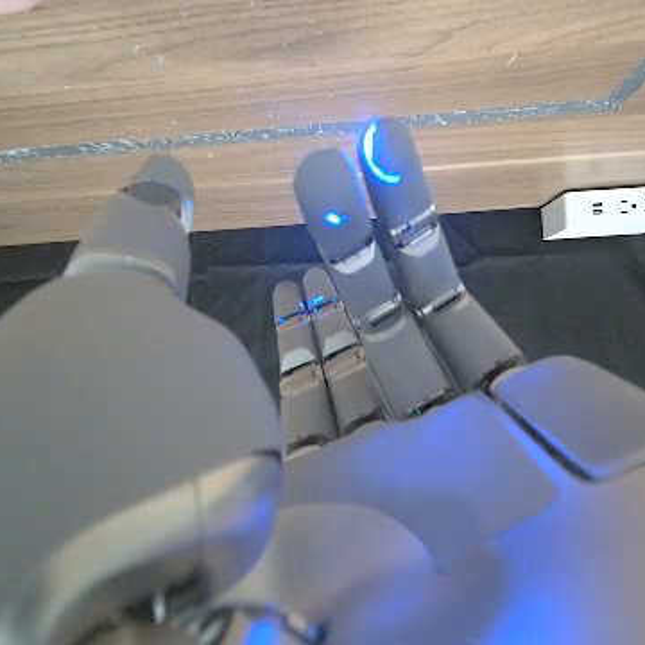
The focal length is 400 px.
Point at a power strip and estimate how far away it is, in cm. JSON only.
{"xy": [613, 212], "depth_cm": 50.4}
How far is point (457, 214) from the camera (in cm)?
57.8
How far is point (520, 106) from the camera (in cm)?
30.3
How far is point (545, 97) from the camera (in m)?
0.293
